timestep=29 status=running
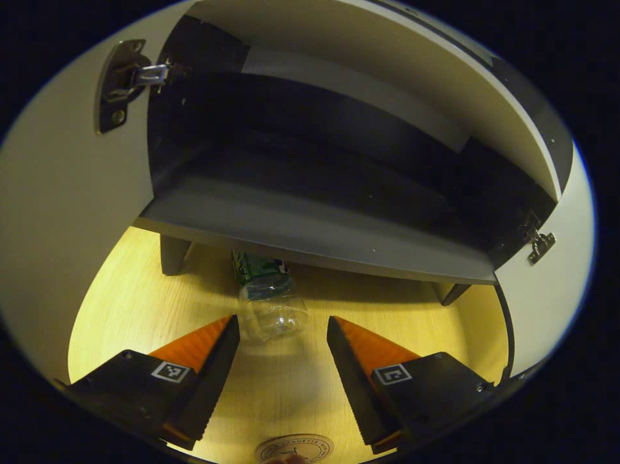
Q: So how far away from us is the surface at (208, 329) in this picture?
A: about 10.7 cm
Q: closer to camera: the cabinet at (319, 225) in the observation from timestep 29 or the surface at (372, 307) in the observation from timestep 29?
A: the cabinet at (319, 225) in the observation from timestep 29
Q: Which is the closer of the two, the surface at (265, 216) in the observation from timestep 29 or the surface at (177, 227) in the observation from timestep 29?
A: the surface at (177, 227) in the observation from timestep 29
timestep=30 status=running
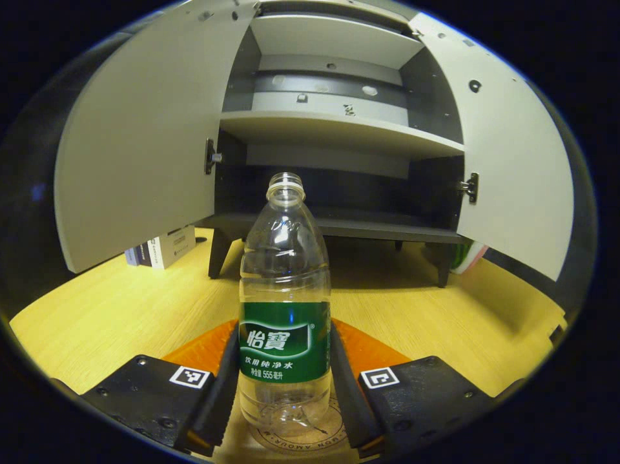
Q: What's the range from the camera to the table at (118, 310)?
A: about 21.4 cm
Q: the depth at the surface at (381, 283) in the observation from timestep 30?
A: about 42.2 cm
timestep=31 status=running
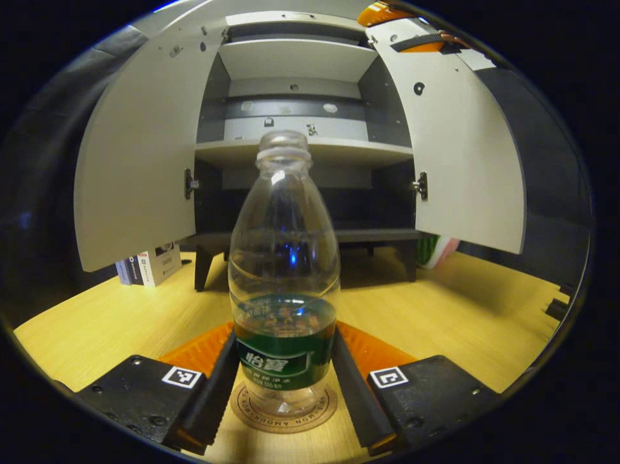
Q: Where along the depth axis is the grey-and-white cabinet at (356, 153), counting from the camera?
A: about 42.2 cm
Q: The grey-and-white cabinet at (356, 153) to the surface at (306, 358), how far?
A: about 44.0 cm
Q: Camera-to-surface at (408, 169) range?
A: about 42.0 cm
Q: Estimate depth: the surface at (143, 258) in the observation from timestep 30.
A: about 37.2 cm
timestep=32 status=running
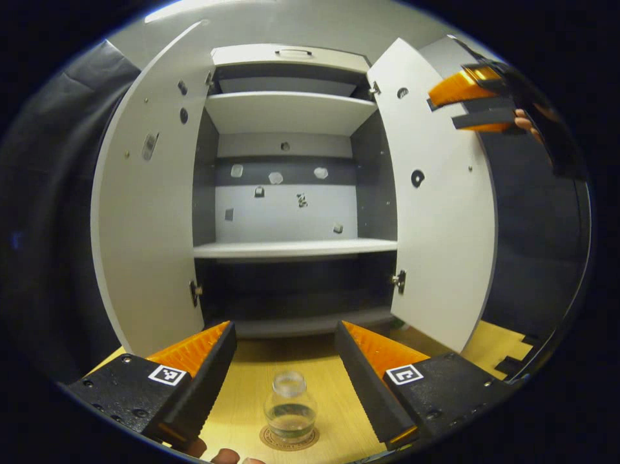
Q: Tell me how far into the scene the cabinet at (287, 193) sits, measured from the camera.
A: about 63.7 cm
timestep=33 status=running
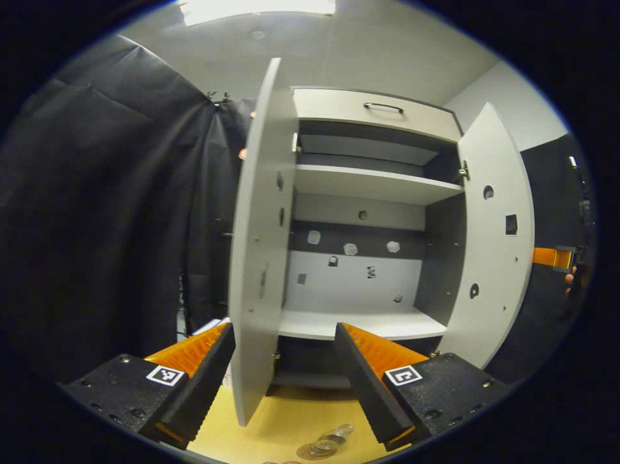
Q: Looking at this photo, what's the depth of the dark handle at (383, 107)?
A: about 44.3 cm
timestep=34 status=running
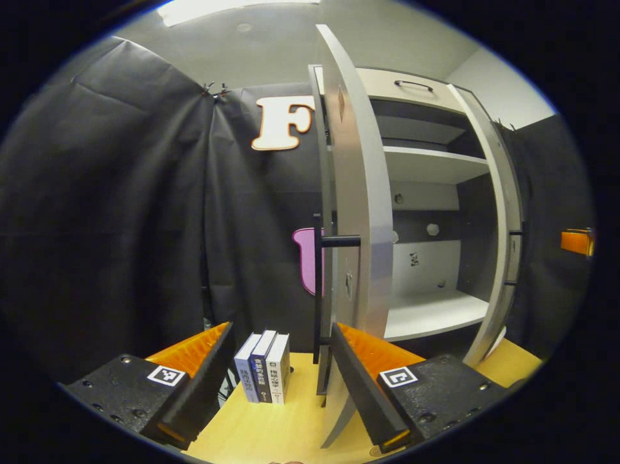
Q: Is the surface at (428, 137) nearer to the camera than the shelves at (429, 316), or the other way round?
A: the shelves at (429, 316)
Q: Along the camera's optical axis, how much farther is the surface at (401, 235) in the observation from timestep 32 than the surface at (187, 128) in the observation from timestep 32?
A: about 12.8 cm
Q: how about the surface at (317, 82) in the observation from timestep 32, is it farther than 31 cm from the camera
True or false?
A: true
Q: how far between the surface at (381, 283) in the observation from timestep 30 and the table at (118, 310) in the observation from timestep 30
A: about 52.5 cm
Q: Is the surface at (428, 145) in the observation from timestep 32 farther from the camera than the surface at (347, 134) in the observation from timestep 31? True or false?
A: false
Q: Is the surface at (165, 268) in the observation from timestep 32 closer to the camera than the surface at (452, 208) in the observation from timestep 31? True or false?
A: true
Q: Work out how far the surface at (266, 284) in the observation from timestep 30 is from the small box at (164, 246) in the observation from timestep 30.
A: about 41.5 cm
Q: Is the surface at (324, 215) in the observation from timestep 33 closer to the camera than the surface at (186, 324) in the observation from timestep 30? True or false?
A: false
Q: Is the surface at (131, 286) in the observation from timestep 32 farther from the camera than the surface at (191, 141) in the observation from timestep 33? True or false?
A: false
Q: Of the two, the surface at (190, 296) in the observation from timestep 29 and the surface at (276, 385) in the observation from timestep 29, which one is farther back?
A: the surface at (190, 296) in the observation from timestep 29
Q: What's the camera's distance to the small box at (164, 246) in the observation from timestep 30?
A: about 38.9 cm
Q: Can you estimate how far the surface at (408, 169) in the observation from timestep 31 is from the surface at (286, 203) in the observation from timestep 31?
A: about 42.5 cm
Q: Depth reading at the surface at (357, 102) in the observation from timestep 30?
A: about 49.7 cm
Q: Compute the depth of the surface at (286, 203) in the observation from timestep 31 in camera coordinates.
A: about 10.1 cm
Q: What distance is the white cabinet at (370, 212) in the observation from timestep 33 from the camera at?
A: about 68.0 cm
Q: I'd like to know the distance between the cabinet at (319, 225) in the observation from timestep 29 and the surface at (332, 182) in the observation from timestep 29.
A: about 8.6 cm
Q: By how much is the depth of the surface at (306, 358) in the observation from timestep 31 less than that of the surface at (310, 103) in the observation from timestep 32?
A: 36.4 cm
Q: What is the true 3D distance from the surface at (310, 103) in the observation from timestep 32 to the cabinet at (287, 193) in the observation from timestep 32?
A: about 32.2 cm
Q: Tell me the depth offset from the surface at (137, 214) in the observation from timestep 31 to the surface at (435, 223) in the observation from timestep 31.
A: about 16.1 cm
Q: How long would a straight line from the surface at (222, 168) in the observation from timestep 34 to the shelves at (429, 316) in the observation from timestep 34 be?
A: about 85.7 cm
